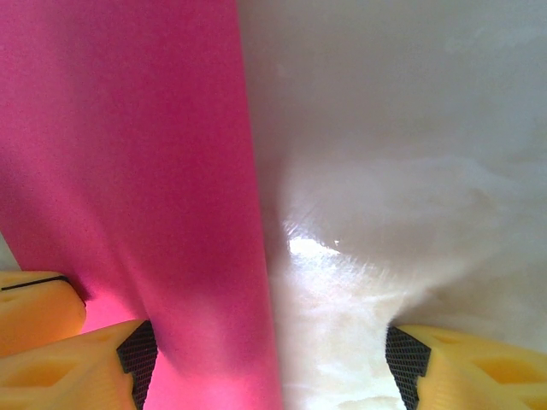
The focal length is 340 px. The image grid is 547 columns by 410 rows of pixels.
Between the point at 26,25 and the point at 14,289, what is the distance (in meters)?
0.071

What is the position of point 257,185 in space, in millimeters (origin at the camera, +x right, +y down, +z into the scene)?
(-4, -5, 76)

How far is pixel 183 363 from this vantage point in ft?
0.309

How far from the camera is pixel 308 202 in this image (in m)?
0.076

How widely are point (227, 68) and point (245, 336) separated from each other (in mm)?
66

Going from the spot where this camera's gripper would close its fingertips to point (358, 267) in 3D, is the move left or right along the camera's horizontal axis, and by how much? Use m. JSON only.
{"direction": "right", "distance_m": 0.020}

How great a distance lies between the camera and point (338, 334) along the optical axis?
0.093m

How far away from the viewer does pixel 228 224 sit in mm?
75

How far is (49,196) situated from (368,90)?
0.268 feet

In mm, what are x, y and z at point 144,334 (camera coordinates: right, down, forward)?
(-33, 32, 86)

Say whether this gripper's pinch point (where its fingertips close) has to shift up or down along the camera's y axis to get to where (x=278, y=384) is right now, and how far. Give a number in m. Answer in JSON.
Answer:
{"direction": "down", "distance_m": 0.022}

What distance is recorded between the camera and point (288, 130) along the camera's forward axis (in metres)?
0.069

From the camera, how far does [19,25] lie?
67 mm

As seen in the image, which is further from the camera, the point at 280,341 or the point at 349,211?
the point at 280,341

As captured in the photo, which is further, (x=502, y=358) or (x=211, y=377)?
(x=211, y=377)

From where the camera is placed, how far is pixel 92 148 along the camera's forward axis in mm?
74

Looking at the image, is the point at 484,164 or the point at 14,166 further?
the point at 14,166

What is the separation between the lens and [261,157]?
73mm

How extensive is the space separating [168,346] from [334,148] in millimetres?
70

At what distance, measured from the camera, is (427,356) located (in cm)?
7.4

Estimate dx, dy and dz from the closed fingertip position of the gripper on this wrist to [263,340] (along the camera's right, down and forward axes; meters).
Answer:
(-0.003, 0.001, 0.000)

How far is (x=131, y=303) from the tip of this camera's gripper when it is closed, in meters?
0.042

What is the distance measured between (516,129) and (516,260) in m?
0.029

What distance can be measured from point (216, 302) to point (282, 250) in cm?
2.1

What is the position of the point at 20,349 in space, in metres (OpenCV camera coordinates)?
(-0.063, 0.035, 0.083)
